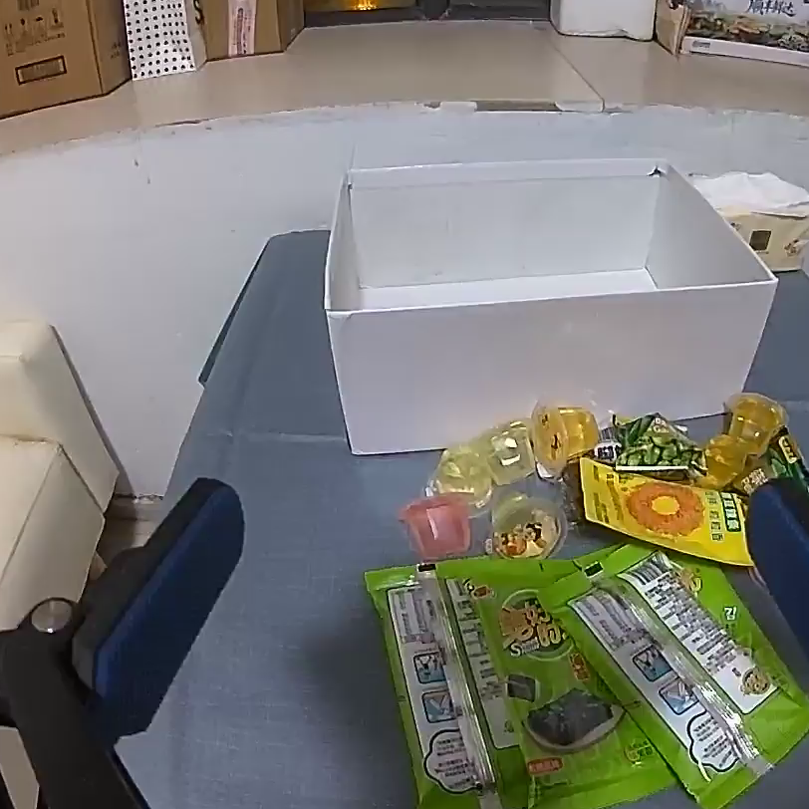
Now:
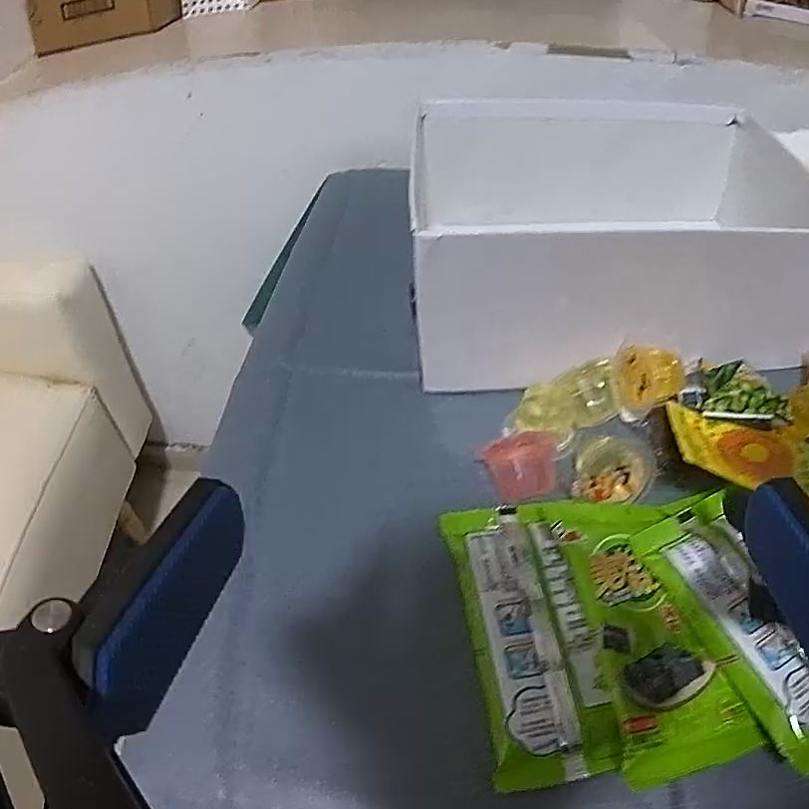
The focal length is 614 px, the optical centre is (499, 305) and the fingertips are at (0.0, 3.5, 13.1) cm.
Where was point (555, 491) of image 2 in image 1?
[471, 548]
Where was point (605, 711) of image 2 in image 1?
[515, 753]
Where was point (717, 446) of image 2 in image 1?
[627, 501]
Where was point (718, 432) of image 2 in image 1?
[630, 487]
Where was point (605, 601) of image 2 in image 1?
[513, 652]
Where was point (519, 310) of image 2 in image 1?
[432, 378]
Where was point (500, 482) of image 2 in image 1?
[420, 541]
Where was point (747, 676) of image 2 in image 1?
[652, 721]
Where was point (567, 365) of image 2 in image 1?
[484, 425]
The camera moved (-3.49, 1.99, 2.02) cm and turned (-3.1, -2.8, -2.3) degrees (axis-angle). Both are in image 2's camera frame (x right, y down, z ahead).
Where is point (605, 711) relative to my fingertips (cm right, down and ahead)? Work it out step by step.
Match in image 1: (515, 753)
Lens distortion: too large to triangulate
Depth by eye: about 22.1 cm
Right of the camera: about 4.6 cm
Down from the camera: about 17.6 cm
Offset = (right, down, depth) - fingertips = (4.6, 17.6, 22.1) - (0.0, 3.5, 13.1) = (4.6, 14.1, 9.0) cm
Would the fingertips close on that exact spot? no
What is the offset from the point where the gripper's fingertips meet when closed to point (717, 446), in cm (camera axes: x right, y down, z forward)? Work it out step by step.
Match in image 1: (627, 501)
Lens distortion: too large to triangulate
Depth by eye: about 31.8 cm
Right of the camera: about 12.1 cm
Down from the camera: about 7.8 cm
Offset = (right, down, depth) - fingertips = (12.1, 7.8, 31.8) - (0.0, 3.5, 13.1) = (12.1, 4.3, 18.7) cm
Would the fingertips close on that exact spot? no
